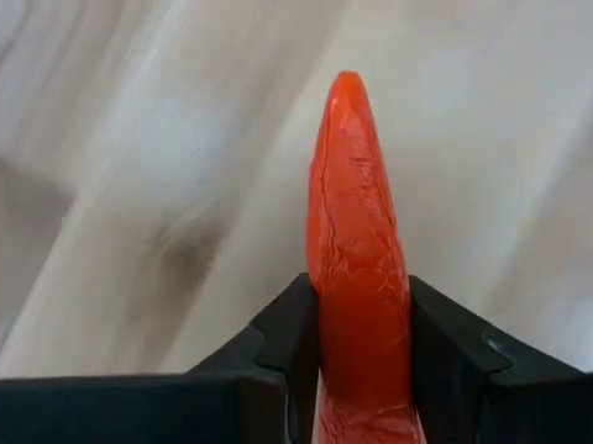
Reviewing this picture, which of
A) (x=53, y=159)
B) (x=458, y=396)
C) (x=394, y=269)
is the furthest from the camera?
(x=53, y=159)

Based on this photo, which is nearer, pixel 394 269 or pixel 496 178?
pixel 394 269

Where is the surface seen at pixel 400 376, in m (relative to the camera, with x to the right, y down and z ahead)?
(0.023, 0.034, 0.086)

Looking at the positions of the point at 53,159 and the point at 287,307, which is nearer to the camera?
the point at 287,307

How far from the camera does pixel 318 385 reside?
0.288 ft

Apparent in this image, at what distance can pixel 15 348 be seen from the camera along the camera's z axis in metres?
0.124

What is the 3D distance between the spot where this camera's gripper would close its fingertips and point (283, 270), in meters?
0.028

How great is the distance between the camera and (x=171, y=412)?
37 mm

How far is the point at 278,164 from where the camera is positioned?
0.401ft

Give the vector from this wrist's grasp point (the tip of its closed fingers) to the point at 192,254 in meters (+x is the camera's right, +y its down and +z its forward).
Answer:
(-0.049, -0.010, 0.015)

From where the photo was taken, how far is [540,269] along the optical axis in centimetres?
13.0

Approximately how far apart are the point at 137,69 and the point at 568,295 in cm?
15.7

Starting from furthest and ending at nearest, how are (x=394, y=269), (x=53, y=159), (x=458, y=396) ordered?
(x=53, y=159), (x=394, y=269), (x=458, y=396)

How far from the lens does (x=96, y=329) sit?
0.408 feet

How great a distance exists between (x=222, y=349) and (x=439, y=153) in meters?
0.092

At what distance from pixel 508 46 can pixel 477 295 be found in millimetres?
81

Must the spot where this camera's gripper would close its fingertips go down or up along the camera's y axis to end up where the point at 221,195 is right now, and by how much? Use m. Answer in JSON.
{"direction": "up", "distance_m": 0.028}

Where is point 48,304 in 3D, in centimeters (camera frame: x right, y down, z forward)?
(-7.3, 2.4, 12.3)

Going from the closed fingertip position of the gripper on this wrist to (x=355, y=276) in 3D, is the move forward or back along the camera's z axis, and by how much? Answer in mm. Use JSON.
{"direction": "back", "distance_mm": 20}

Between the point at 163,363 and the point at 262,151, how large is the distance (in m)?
0.073

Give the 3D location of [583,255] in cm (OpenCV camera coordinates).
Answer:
(9.9, 1.2, 13.1)

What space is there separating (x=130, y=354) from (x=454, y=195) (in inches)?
4.46

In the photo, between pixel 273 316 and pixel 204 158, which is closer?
pixel 273 316

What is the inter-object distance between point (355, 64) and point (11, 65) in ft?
0.317

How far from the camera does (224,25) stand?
11.7 cm

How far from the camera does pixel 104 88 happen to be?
117 mm

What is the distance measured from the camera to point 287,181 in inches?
4.84
